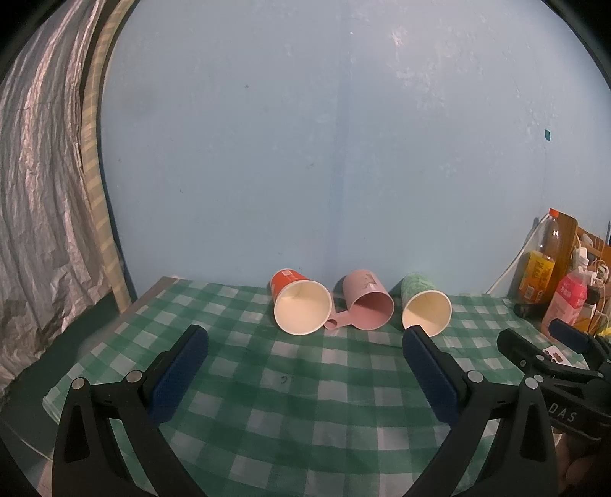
what's the real distance point (388, 438) to point (449, 341)
1) 10.9 cm
2) 15.5 cm
3) 7.7 cm
4) 21.9 cm
=> 4
I want to know how far point (305, 209) is from the camera.
1) 40.9 cm
2) 65.0 cm
=> 1
Hey, which is nearer the camera, point (251, 61) or point (176, 184)?
1) point (176, 184)
2) point (251, 61)
=> 2
Find the depth of point (441, 200).
1) 94.1 cm
2) 38.7 cm
3) 146.7 cm
4) 60.3 cm
=> 2
In three-dimensional space, how far apart are point (251, 61) and point (305, 209)?
1) 30.2 cm
2) 15.4 cm
=> 1
